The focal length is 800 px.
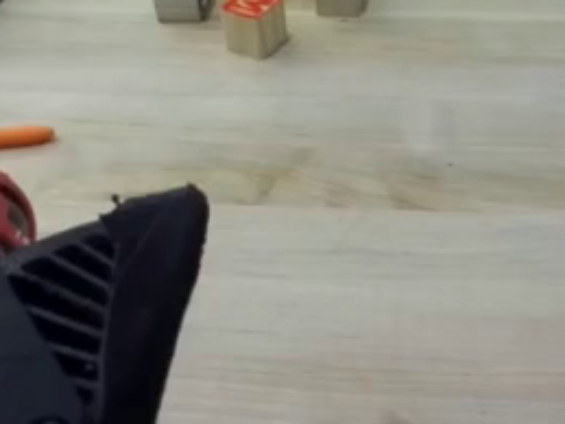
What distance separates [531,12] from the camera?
0.52m

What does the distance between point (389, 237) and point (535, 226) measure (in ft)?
0.24

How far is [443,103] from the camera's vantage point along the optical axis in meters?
0.46

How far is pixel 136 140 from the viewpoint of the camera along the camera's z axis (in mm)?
461

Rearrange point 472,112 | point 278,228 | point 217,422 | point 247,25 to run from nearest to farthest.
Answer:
point 217,422 → point 278,228 → point 472,112 → point 247,25

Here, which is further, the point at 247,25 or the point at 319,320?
the point at 247,25

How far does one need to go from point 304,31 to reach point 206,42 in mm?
65

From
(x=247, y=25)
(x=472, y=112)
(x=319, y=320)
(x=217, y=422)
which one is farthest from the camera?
(x=247, y=25)

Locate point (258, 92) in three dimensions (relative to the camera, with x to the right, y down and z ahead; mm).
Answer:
(-14, -72, 482)

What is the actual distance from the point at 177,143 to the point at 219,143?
2.3cm

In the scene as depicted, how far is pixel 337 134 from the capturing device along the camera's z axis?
0.45 metres

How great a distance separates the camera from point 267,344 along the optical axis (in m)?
0.35

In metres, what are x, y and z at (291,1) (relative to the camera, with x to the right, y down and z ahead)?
(0.006, -0.148, 0.555)

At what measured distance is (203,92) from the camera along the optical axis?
48.7 cm

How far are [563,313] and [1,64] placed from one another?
0.38 m

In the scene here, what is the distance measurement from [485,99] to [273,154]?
12.9 centimetres

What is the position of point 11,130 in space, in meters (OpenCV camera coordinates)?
(-0.149, -0.047, 0.464)

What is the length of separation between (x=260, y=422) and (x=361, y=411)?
0.131 ft

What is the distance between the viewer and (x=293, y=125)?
45.7 centimetres

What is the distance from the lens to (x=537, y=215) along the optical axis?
38.7 cm

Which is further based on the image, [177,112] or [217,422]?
[177,112]

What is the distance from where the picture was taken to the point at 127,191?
0.43 metres
